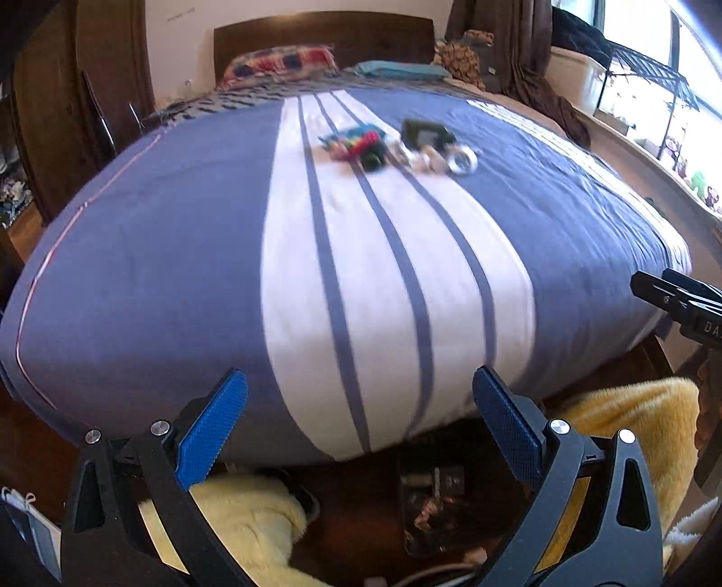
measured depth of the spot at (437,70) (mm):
1226
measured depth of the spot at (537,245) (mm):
214
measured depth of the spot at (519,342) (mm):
193
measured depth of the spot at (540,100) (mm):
900
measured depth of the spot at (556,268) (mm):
203
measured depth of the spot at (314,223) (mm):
225
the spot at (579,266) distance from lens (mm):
207
